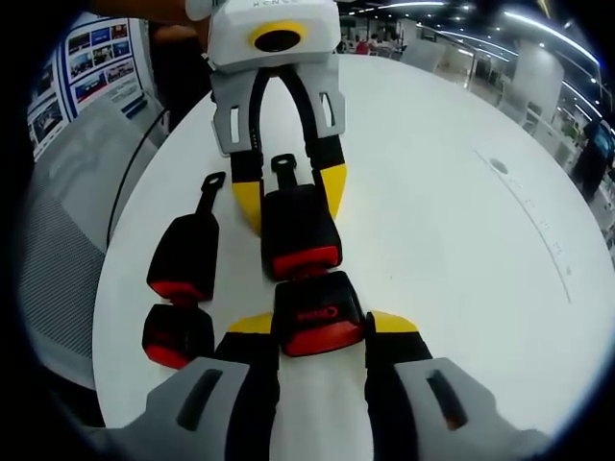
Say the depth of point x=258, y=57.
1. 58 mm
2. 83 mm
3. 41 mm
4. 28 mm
2
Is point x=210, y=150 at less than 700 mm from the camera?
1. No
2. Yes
2
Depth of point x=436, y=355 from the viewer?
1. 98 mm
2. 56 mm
1
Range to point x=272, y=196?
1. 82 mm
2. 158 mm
2
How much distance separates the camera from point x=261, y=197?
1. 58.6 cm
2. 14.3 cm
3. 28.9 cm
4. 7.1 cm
2
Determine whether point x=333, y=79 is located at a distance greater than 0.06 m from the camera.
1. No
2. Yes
2
